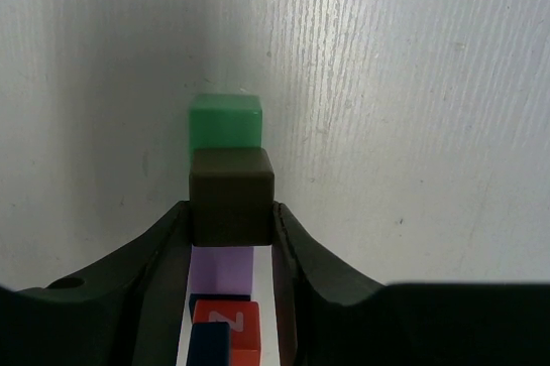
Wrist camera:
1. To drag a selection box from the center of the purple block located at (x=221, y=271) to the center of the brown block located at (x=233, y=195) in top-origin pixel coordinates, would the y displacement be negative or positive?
negative
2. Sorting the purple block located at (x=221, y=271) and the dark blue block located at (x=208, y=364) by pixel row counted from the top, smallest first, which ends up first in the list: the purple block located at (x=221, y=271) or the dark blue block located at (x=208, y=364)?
the purple block
